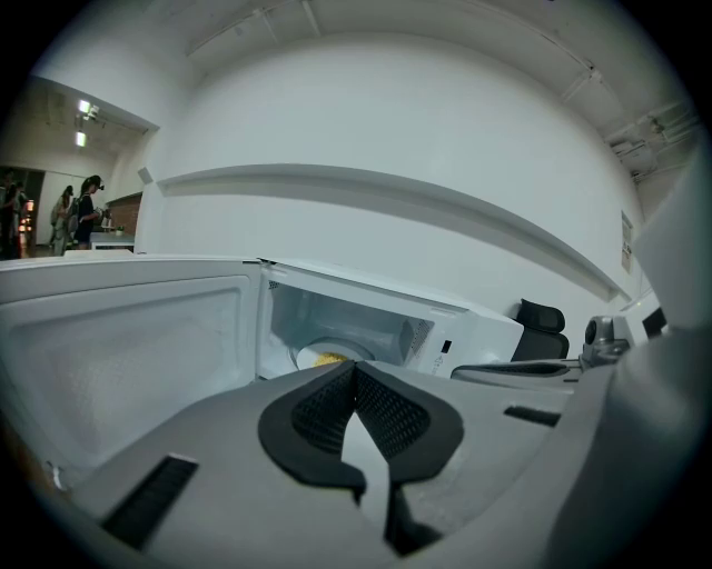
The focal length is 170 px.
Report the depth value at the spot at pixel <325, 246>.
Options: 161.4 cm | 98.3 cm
98.3 cm
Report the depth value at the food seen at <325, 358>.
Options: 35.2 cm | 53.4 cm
35.2 cm
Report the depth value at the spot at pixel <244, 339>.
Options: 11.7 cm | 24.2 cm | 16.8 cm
24.2 cm
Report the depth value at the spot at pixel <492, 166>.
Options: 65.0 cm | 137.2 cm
65.0 cm
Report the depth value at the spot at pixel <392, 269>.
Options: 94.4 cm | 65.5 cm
94.4 cm
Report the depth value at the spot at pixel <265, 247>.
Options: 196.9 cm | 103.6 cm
103.6 cm
